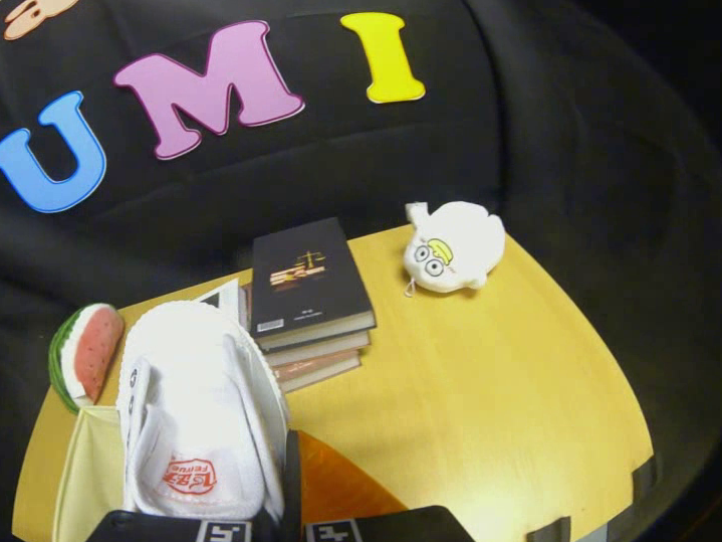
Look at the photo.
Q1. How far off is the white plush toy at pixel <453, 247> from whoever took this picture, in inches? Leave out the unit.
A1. 20.7

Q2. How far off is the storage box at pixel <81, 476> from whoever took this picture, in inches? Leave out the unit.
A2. 8.1

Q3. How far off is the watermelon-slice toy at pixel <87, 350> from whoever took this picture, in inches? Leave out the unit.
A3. 18.7

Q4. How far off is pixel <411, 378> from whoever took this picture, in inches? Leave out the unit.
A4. 17.7

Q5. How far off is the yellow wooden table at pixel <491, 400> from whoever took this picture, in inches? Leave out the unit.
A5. 15.3

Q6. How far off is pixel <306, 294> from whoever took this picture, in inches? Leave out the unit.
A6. 17.7

